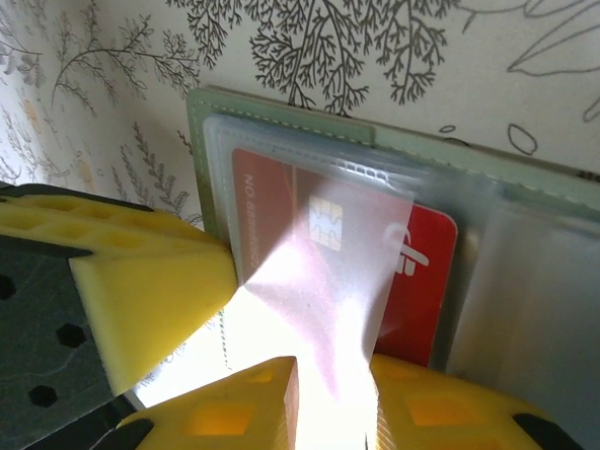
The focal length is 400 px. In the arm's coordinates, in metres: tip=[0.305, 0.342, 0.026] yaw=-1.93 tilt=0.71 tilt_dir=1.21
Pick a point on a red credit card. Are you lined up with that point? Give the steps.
Red credit card: at (421, 274)
Where the gripper would land if lowered vertically: (350, 356)
Gap right in the picture ≈ 0.017 m
Gap up in the picture ≈ 0.031 m
Picture right, in the arm's axes = (cos(yaw), sin(yaw)) = (cos(-1.93), sin(-1.93)) = (-0.352, -0.936)
Picture up, in the arm's axes = (-sin(yaw), cos(yaw)) = (0.936, -0.352)
Move = gap right * picture right + gap up * picture up = 0.017 * (-0.352, -0.936) + 0.031 * (0.936, -0.352) = (0.023, -0.027) m
New position = tip + move = (0.305, 0.342) + (0.023, -0.027) = (0.328, 0.315) m
Distance to move = sqrt(0.023^2 + (-0.027)^2) = 0.035 m
Lined up (within 0.02 m)? 0.035 >= 0.02, so no
